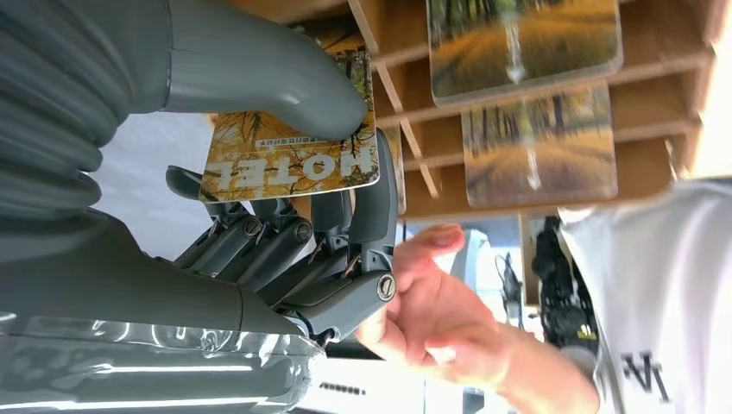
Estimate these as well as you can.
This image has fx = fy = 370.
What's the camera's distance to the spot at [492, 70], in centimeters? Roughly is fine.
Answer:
9 centimeters
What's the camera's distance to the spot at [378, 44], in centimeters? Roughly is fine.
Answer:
10 centimeters
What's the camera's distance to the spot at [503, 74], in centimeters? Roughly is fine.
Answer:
9 centimeters
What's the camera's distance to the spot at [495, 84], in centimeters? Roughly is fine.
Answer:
9 centimeters
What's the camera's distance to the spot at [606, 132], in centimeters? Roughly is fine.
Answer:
10 centimeters
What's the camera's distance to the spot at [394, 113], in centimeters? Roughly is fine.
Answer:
11 centimeters
